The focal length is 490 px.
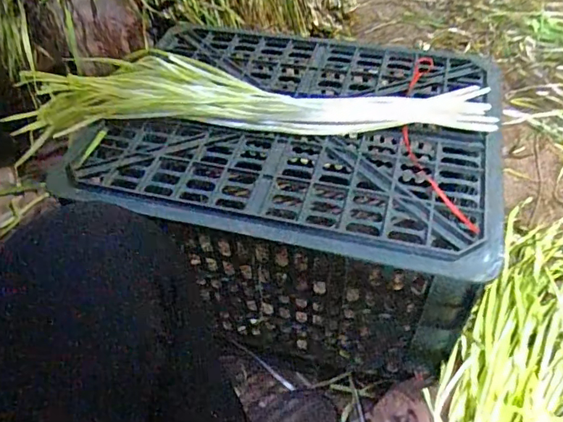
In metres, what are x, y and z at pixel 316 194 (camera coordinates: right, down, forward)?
(0.038, -0.018, 0.522)

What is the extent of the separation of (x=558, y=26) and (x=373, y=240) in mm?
1146

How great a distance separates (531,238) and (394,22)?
2.501 feet

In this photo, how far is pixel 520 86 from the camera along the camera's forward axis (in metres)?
1.143

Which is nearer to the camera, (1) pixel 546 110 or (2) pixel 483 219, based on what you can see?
(2) pixel 483 219

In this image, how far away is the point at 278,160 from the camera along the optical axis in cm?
55.3

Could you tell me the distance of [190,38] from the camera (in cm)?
73.7

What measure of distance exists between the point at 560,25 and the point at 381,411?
1.164 m

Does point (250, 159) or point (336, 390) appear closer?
point (250, 159)

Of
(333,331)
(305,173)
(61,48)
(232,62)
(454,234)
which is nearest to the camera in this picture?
(454,234)

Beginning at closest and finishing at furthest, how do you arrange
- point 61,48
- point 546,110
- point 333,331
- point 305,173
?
point 305,173, point 333,331, point 61,48, point 546,110

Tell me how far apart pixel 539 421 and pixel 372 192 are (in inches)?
13.74

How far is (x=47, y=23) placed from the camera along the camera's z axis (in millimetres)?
805

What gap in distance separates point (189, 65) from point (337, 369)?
1.508ft

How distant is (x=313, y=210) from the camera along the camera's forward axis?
0.507 m

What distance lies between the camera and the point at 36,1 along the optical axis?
0.763 meters

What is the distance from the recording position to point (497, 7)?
53.02 inches

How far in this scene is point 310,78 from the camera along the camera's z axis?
67.0cm

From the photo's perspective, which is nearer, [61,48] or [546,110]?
[61,48]

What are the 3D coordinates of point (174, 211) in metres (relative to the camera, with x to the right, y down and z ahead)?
(-0.114, 0.001, 0.517)

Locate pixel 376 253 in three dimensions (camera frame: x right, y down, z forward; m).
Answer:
(0.091, 0.041, 0.469)

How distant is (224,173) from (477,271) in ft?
0.932

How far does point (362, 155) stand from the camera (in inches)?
21.93
